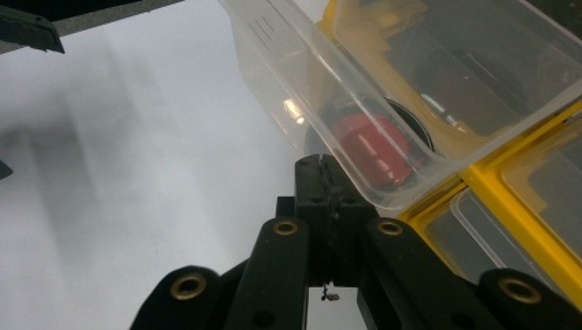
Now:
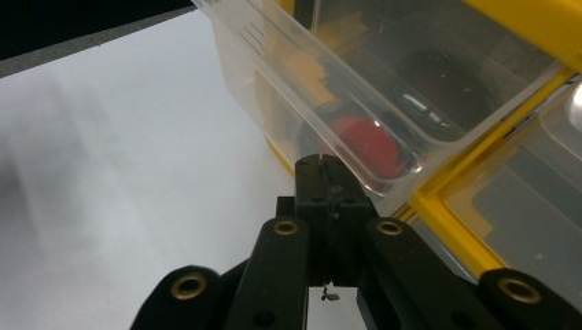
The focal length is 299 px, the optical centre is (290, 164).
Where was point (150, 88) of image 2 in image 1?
[197, 56]
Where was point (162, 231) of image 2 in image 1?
[206, 192]
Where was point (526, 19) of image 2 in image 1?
moved
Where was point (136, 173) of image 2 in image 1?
[183, 136]
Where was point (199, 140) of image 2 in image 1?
[243, 110]
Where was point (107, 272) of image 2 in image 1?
[156, 225]
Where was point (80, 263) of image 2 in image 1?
[131, 214]
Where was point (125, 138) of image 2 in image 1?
[173, 102]
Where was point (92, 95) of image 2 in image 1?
[142, 59]
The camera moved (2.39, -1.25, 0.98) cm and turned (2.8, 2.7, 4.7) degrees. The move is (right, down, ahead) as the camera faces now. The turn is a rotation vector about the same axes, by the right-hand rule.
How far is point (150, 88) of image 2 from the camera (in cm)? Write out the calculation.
Same point in image 1: (197, 56)
Lens distortion: small
Corrected for the turn = (197, 56) rotated by (-2.8, -2.7, -4.7) degrees = (175, 79)
Shift in x = 175 - 150 = 25 px
Pixels from centre = 175 - 290 = -115 px
Depth = (focal length * move right - pixels from centre * move ahead) / shift = (299 * 2.39 - (-115) * 0.98) / 25 = (714.61 - (-112.7)) / 25 = 827.31 / 25 = 33.1 cm
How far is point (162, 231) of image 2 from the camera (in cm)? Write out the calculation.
Same point in image 1: (206, 192)
Lens distortion: small
Corrected for the turn = (206, 192) rotated by (-2.8, -2.7, -4.7) degrees = (193, 215)
Shift in x = 193 - 162 = 31 px
Pixels from centre = 193 - 290 = -97 px
Depth = (focal length * move right - pixels from centre * move ahead) / shift = (299 * 2.39 - (-97) * 0.98) / 31 = (714.61 - (-95.06)) / 31 = 809.67 / 31 = 26.1 cm
